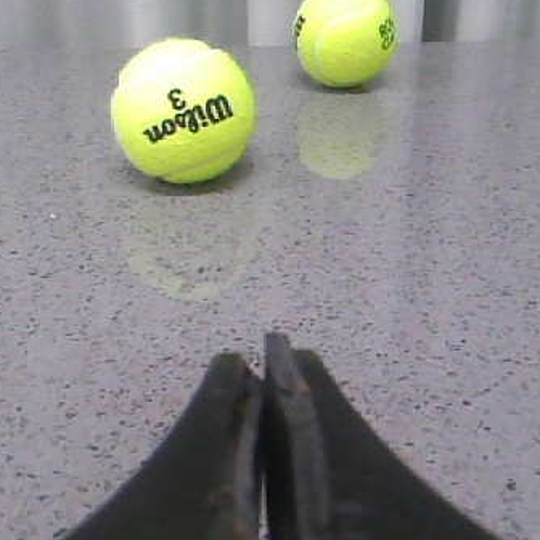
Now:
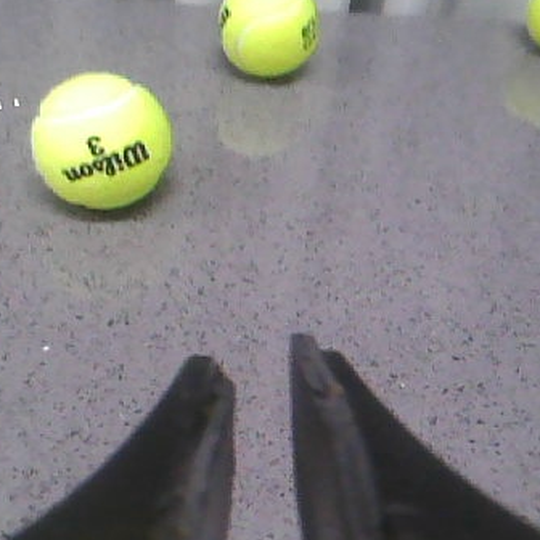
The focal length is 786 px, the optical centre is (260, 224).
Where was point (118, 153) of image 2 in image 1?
[200, 106]
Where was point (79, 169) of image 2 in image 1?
[161, 126]
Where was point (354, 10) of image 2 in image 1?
[426, 41]
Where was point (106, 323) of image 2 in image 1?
[197, 270]
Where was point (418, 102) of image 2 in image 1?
[508, 96]
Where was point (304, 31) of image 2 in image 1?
[382, 29]
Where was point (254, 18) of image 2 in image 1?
[330, 18]
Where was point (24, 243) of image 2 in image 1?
[107, 213]
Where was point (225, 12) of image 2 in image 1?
[300, 20]
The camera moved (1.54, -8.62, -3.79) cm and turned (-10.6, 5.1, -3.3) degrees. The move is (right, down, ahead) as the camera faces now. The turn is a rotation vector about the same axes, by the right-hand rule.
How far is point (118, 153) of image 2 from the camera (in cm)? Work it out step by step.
Match in image 1: (200, 106)
Lens distortion: small
Without the rotation = (200, 106) rotated by (10.6, -5.1, 3.3) degrees = (136, -57)
Parallax in y = -57 − 153 = -210 px
Pixels from centre = -57 − 224 = -281 px
Depth = (focal length × move down − pixels from centre × move ahead) ÷ parallax = (786 × (-8.62) − (-281) × (-3.79)) ÷ (-210) = (-6775.32 − 1064.99) ÷ (-210) = -7840.31 ÷ (-210) = 37.3 cm
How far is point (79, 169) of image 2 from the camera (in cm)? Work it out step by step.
Match in image 1: (161, 126)
Lens distortion: small
Without the rotation = (161, 126) rotated by (10.6, -5.1, 3.3) degrees = (93, -38)
Parallax in y = -38 − 169 = -207 px
Pixels from centre = -38 − 224 = -262 px
Depth = (focal length × move down − pixels from centre × move ahead) ÷ parallax = (786 × (-8.62) − (-262) × (-3.79)) ÷ (-207) = (-6775.32 − 992.98) ÷ (-207) = -7768.3 ÷ (-207) = 37.5 cm
